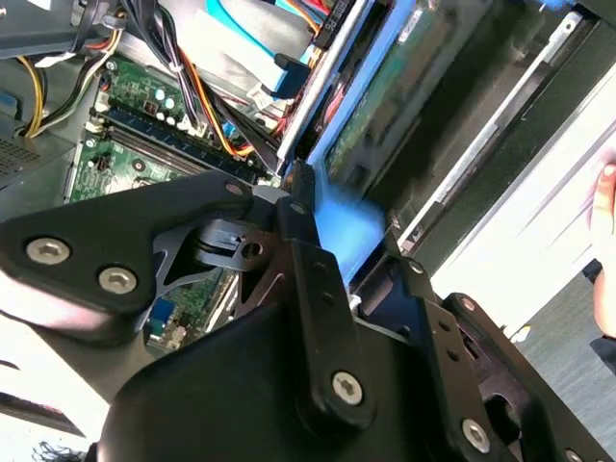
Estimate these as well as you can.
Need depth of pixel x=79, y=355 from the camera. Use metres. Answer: around 0.062m
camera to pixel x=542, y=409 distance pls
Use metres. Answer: around 0.085m
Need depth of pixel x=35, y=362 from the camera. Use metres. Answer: around 0.062m
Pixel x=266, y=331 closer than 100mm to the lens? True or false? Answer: true
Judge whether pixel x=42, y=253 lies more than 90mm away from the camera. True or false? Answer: false
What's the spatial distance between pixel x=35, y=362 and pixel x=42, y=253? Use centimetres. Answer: around 1.8cm
